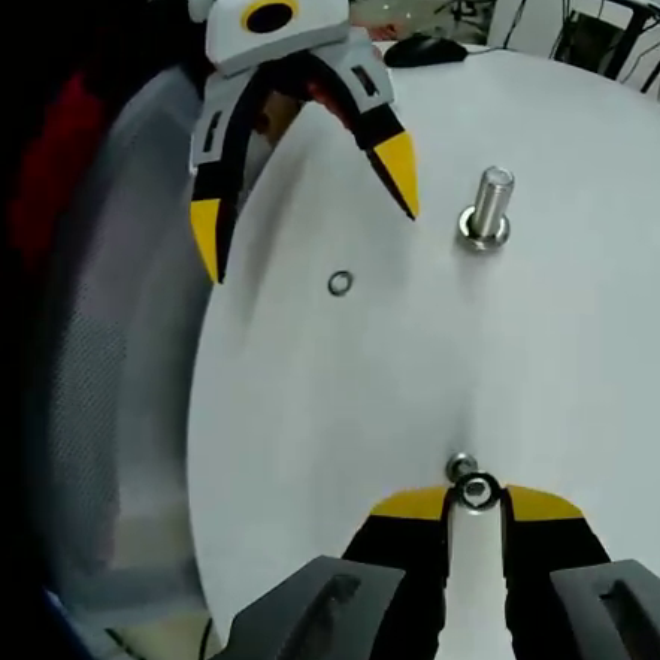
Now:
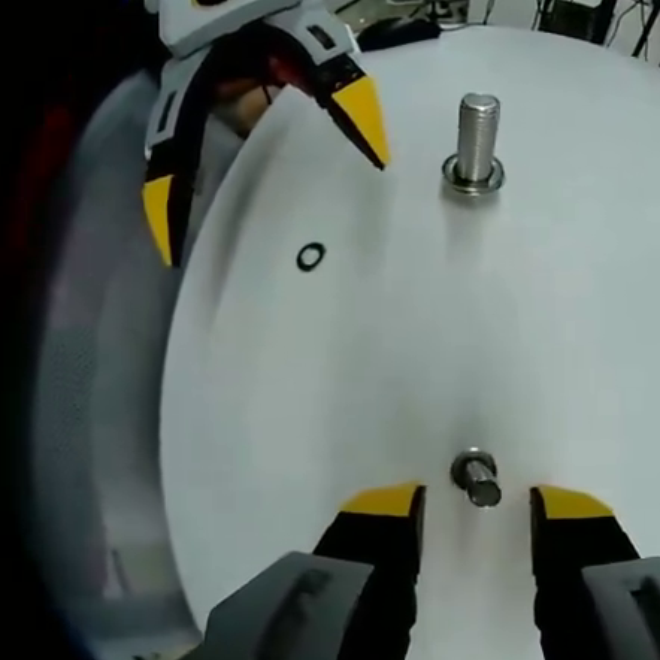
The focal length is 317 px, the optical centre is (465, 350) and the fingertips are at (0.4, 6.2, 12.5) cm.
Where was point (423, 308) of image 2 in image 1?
[434, 340]
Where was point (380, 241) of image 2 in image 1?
[402, 277]
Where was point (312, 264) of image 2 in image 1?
[341, 291]
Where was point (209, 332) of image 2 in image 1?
[242, 339]
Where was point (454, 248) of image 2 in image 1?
[465, 291]
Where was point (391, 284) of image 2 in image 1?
[408, 316]
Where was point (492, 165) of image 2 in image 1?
[500, 222]
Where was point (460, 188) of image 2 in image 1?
[473, 241]
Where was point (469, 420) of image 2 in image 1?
[463, 432]
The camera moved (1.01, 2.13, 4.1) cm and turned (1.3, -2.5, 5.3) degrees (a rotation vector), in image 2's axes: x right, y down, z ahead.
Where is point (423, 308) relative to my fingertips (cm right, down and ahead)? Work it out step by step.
Same point in image 1: (434, 340)
Lens distortion: small
Without the rotation = (434, 340) rotated by (-1.3, 2.5, -5.3) degrees = (447, 349)
Disparity in y = 349 - 308 = 41 px
Pixels from centre = 349 - 350 = -1 px
Depth = (focal length * move down - pixels from centre * move ahead) / disparity = (317 * 2.13 - (-1) * 4.1) / 41 = (675.21 - (-4.1)) / 41 = 679.31 / 41 = 16.6 cm
Right of the camera = (x - centre x) * depth / focal length = (423 - 465) * 16.6 / 317 = -2.2 cm
Down from the camera = (y - centre y) * depth / focal length = (308 - 350) * 16.6 / 317 = -2.2 cm
Offset = (right, down, depth) - fingertips = (-2.2, -2.2, 16.6) - (0.4, 6.2, 12.5) = (-2.6, -8.4, 4.1) cm
Between the fingers? no
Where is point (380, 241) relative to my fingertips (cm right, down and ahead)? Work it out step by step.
Same point in image 1: (402, 277)
Lens distortion: too large to triangulate
Estimated depth ~ 16.6 cm
Right of the camera ~ -4.8 cm
Down from the camera ~ -6.1 cm
Offset = (right, down, depth) - fingertips = (-4.8, -6.1, 16.6) - (0.4, 6.2, 12.5) = (-5.2, -12.3, 4.1) cm
Between the fingers? no
